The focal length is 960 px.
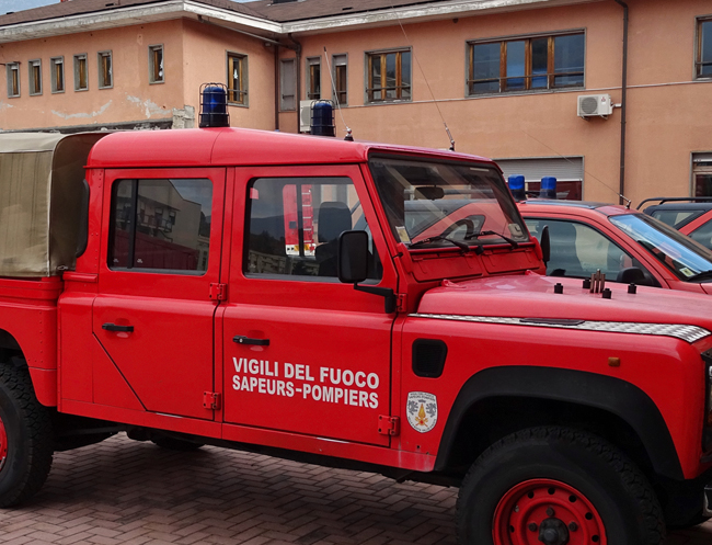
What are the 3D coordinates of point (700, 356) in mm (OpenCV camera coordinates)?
(1425, 350, 3990)

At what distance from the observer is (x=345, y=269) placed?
451cm

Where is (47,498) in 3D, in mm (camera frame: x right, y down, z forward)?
(-2093, 1531, 6412)

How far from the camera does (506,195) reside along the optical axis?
594cm

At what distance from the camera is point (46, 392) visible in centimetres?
583

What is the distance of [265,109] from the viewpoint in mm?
27971

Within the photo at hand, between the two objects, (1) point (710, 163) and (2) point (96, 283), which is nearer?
(2) point (96, 283)

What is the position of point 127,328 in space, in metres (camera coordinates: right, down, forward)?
(-1.31, 0.32, 5.48)

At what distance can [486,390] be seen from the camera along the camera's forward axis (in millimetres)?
4359

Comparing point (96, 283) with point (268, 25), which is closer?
point (96, 283)

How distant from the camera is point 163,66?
1023 inches

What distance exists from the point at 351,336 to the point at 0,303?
255 centimetres

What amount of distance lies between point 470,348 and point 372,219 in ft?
2.74

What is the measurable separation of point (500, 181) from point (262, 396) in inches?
80.3

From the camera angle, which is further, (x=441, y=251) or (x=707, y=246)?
(x=707, y=246)

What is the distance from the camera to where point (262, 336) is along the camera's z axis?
501 centimetres

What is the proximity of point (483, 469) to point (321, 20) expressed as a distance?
23171 millimetres

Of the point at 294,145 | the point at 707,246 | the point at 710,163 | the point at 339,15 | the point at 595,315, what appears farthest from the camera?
the point at 339,15

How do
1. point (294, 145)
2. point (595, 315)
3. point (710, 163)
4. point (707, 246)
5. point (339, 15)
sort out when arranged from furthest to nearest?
1. point (339, 15)
2. point (710, 163)
3. point (707, 246)
4. point (294, 145)
5. point (595, 315)

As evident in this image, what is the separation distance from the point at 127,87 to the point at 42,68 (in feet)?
12.4

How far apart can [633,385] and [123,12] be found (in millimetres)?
24189

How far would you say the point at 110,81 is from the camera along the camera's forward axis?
27245mm

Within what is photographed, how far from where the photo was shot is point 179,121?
25.8 metres
